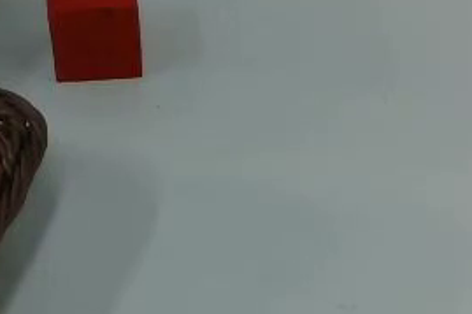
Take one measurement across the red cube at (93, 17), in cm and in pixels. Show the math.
True size ≈ 4.6 cm
Edges: (50, 20), (137, 14)
Size in the image = √((137 - 50)² + (20 - 14)²) = 87 px
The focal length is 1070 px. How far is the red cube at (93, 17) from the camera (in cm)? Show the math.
Distance from the camera = focal length × true size / size in the image = 1070 × 4.6 / 87 = 56.6 cm
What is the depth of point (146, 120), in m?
0.578
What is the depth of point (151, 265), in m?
0.510
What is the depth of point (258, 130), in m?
0.572
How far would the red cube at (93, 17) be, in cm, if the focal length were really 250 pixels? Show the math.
Distance from the camera = focal length × true size / size in the image = 250 × 4.6 / 87 = 13.2 cm
